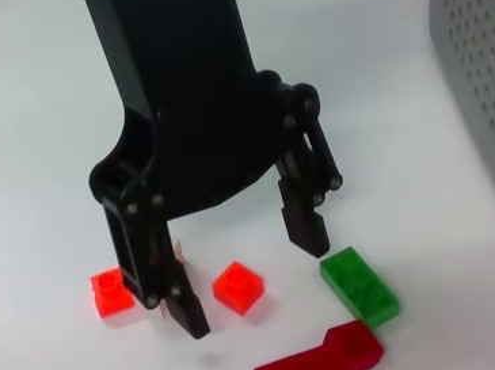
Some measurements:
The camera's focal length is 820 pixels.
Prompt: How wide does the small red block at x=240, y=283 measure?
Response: 1.9cm

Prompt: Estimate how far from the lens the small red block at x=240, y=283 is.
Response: 34.0cm

